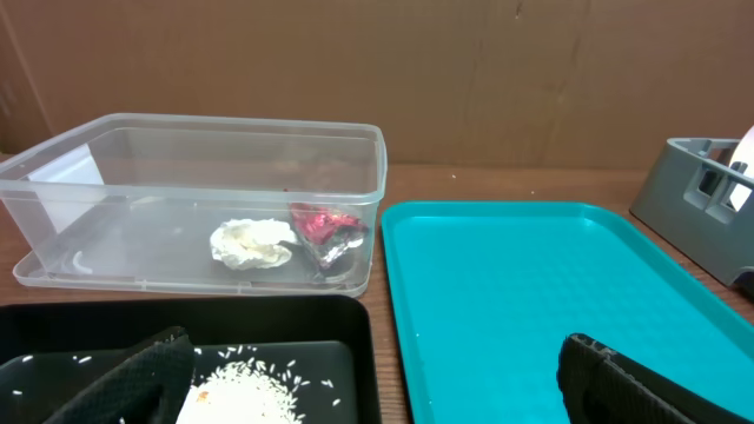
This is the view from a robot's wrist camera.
the black tray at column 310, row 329 offset left or right of the jaws	left 0.051 m
TCP approach offset of the black tray	0.153 m
